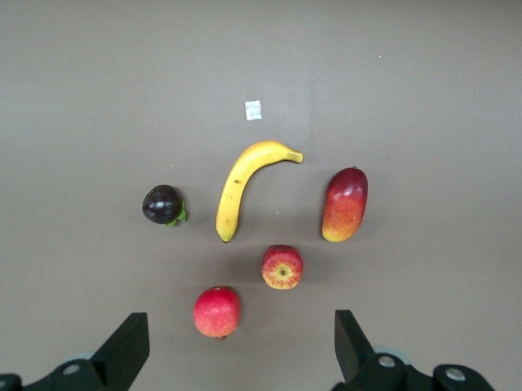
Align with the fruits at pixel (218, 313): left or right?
I'm going with left.
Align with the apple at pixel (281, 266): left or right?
I'm going with right.
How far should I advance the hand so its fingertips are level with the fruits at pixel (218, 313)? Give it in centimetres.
Around 32.1 cm forward.
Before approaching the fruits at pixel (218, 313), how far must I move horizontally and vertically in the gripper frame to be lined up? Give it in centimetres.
The gripper should go 6.2 cm left and 14.7 cm down.
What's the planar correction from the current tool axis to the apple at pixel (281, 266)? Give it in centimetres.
To center the apple at pixel (281, 266) on the tool axis, the gripper moves 3.8 cm right and 7.0 cm down.
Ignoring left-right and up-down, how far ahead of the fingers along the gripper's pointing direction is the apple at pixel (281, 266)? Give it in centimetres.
31.7 cm along the approach axis.
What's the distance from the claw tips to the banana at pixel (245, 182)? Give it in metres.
0.346 m in a straight line.
